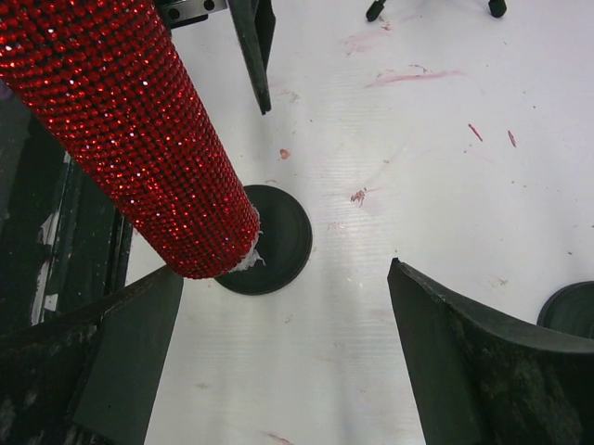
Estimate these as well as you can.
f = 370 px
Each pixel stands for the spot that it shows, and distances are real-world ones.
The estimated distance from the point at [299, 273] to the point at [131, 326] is 9.7 inches.
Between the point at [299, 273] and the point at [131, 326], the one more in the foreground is the point at [131, 326].
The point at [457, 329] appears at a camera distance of 3.4 inches.
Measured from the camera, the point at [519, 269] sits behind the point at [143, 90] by 9.6 inches.
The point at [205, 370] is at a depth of 12.7 inches.
